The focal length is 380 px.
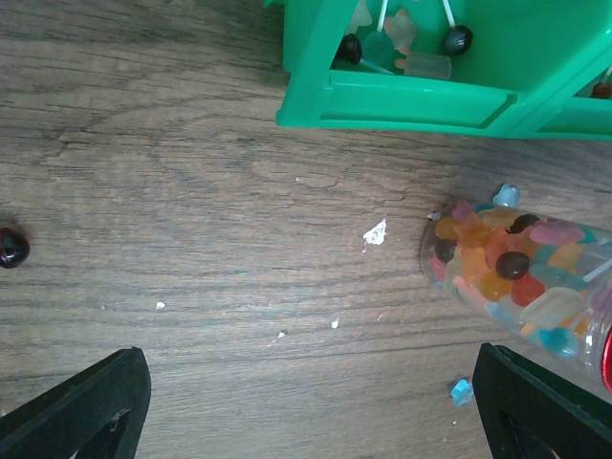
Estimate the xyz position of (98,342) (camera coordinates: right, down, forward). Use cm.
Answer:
(-10.1, 5.2, 17.6)

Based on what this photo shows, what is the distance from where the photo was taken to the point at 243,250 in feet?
0.627

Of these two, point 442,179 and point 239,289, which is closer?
point 239,289

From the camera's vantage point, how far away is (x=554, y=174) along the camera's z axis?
263 mm

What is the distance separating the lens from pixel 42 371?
170mm

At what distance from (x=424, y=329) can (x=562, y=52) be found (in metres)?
0.176

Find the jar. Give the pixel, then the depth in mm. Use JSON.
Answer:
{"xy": [516, 277], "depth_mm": 175}

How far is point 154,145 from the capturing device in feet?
0.534

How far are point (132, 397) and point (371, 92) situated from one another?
0.130 meters

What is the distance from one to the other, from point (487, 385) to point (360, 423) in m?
0.193

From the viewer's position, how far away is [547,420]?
67mm

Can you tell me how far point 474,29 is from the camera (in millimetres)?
191

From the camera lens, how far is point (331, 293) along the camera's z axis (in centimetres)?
21.9

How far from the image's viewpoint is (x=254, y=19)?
0.539 ft

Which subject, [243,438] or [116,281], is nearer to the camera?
[116,281]

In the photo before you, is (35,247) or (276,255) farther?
(276,255)

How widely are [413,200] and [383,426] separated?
16.5cm

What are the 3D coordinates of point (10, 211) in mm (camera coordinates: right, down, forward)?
(-121, -8, 149)
